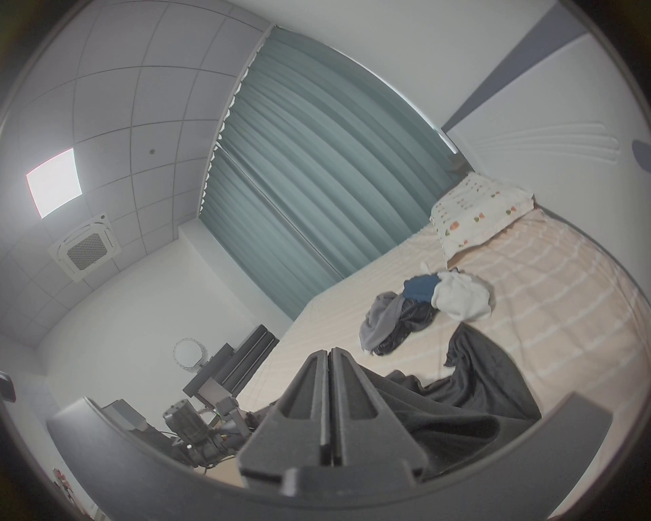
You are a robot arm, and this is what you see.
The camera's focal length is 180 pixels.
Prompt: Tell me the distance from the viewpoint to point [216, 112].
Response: 1.537 m

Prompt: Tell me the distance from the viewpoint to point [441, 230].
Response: 0.731 m

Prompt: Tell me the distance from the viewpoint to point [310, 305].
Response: 1.954 m

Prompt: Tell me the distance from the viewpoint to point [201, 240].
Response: 2.837 m

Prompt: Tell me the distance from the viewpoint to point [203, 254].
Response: 2.761 m

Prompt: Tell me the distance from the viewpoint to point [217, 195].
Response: 2.453 m

